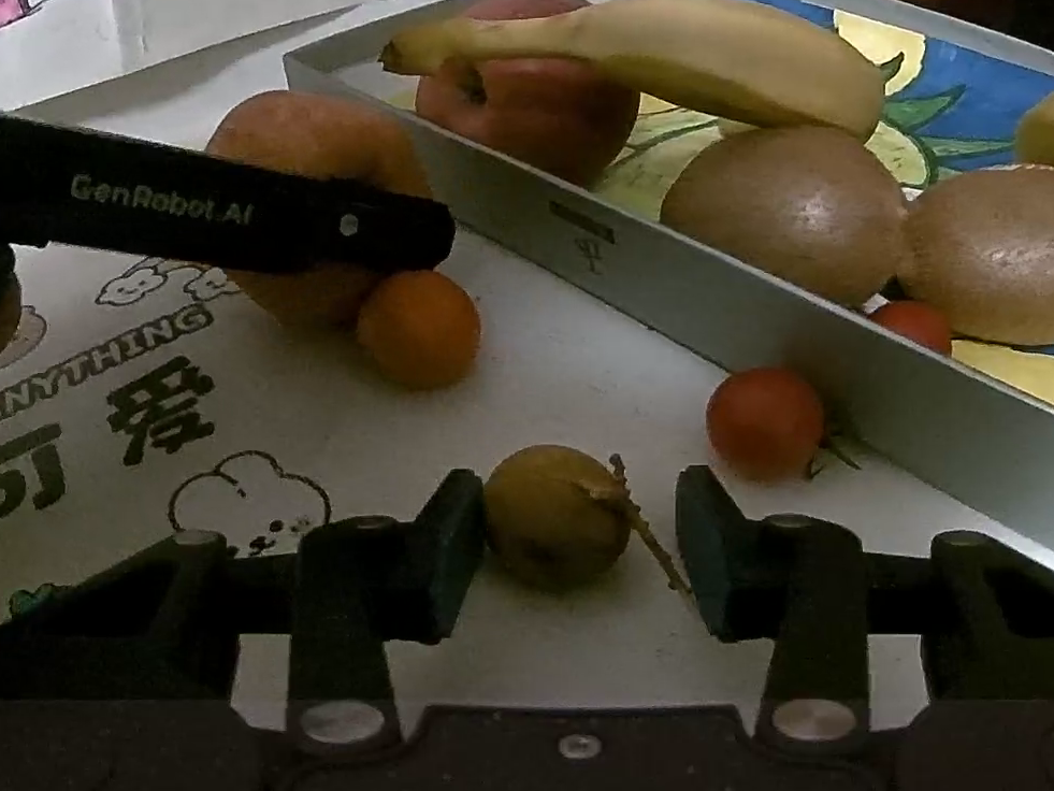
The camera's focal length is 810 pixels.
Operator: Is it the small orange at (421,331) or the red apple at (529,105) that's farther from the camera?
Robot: The farther one is the red apple.
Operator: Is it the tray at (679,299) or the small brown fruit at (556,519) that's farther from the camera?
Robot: The farther one is the tray.
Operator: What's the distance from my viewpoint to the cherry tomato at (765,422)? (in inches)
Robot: 6.6 inches, roughly.
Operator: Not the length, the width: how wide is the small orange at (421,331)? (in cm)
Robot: Close to 3.1 centimeters.
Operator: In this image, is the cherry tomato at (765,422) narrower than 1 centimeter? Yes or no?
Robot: No
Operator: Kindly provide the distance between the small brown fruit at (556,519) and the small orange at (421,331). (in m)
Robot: 0.062 meters
